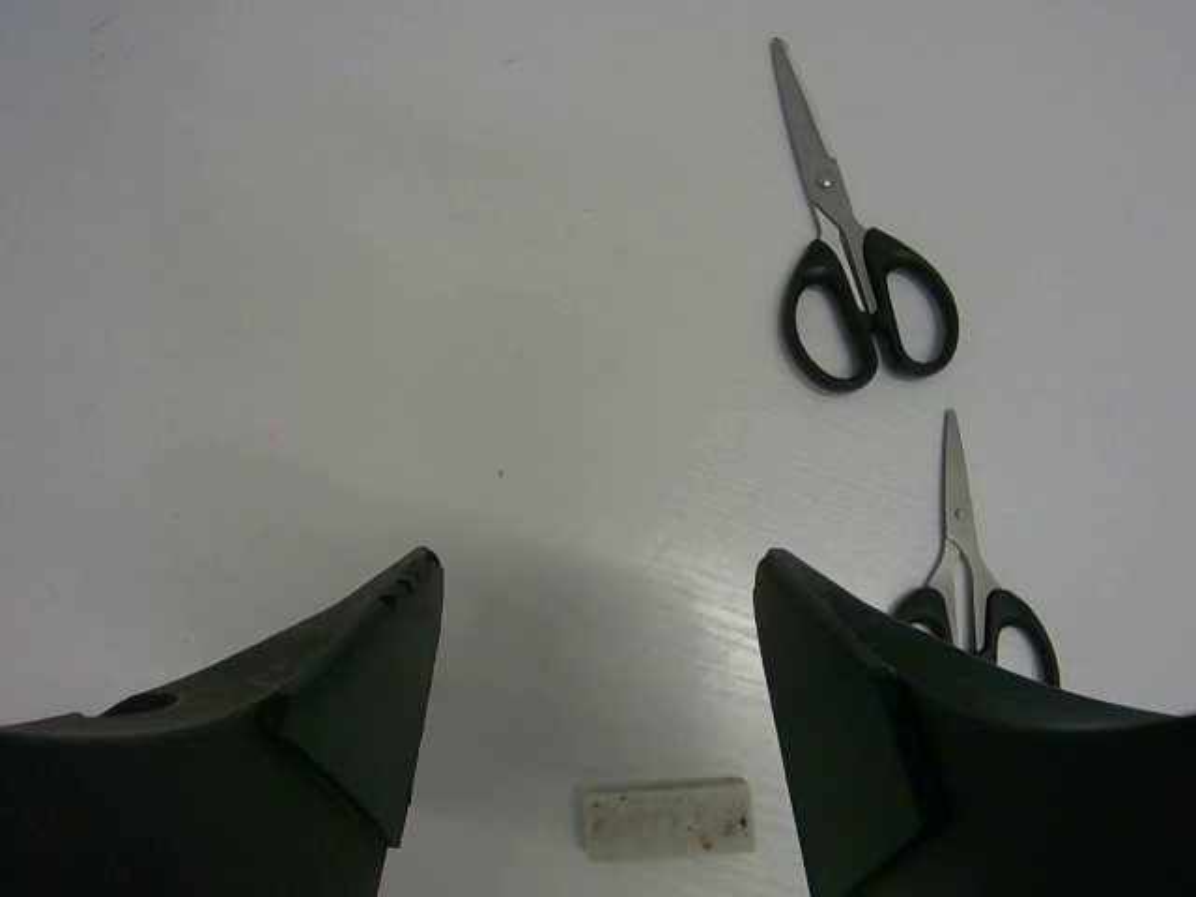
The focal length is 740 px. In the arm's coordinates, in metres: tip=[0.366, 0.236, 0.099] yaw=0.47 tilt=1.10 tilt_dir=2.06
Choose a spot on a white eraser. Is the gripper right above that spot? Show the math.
White eraser: at (668, 819)
Where the gripper would land: (613, 602)
Gap right in the picture ≈ 0.017 m
Gap up in the picture ≈ -0.068 m
Picture right, in the arm's axes = (cos(yaw), sin(yaw)) = (cos(0.47), sin(0.47)) = (0.892, 0.453)
Picture up, in the arm's axes = (-sin(yaw), cos(yaw)) = (-0.453, 0.892)
Move = gap right × picture right + gap up × picture up = 0.017 × (0.892, 0.453) + (-0.068) × (-0.453, 0.892) = (0.046, -0.053) m
New position = tip + move = (0.366, 0.236) + (0.046, -0.053) = (0.412, 0.183) m
Length of the move = √(0.046² + (-0.053)²) = 0.070 m
Lined up (within 0.02 m)? 0.070 ≥ 0.02, so no
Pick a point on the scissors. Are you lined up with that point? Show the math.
Scissors: at (864, 301)
Where the gripper would land: (613, 602)
Gap right in the picture ≈ 0.096 m
Gap up in the picture ≈ 0.109 m
Picture right, in the arm's axes = (cos(yaw), sin(yaw)) = (cos(0.47), sin(0.47)) = (0.892, 0.453)
Picture up, in the arm's axes = (-sin(yaw), cos(yaw)) = (-0.453, 0.892)
Move = gap right × picture right + gap up × picture up = 0.096 × (0.892, 0.453) + 0.109 × (-0.453, 0.892) = (0.036, 0.141) m
New position = tip + move = (0.366, 0.236) + (0.036, 0.141) = (0.402, 0.377) m
Length of the move = √(0.036² + 0.141²) = 0.146 m
Lined up (within 0.02 m)? 0.146 ≥ 0.02, so no
